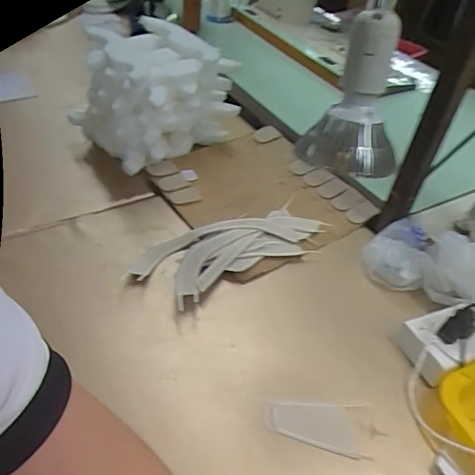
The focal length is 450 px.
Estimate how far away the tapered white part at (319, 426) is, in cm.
47.0
